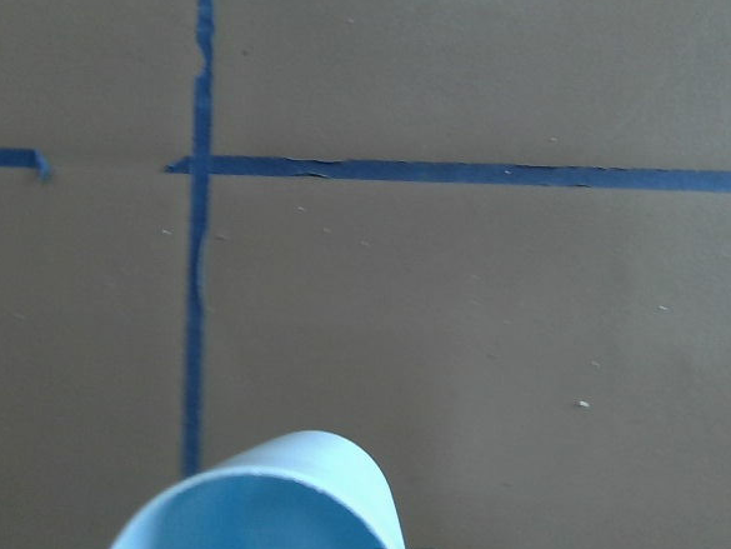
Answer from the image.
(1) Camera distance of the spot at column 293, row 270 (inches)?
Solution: The depth is 11.6 inches.
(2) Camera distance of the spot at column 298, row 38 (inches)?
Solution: The depth is 11.5 inches.
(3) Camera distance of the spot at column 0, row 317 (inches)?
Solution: The depth is 12.0 inches.
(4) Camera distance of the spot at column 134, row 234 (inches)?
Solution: The depth is 11.8 inches.
